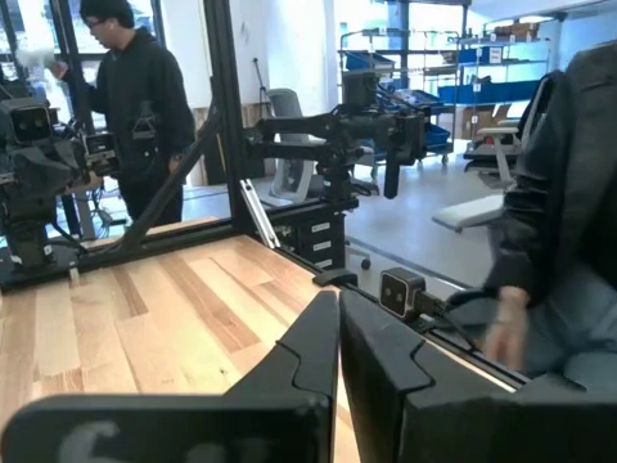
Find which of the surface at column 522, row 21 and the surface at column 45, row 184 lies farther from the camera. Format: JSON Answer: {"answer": "surface at column 522, row 21"}
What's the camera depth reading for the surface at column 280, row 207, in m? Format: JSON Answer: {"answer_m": 0.88}
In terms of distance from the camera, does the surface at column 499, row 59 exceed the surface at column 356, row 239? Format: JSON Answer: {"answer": true}
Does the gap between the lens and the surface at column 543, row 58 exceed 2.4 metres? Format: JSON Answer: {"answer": true}
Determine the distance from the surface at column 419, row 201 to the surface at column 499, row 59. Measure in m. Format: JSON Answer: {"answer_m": 1.90}
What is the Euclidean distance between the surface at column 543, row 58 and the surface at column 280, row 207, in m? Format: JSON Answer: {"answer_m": 4.76}
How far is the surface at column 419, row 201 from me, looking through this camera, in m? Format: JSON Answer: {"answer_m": 3.91}
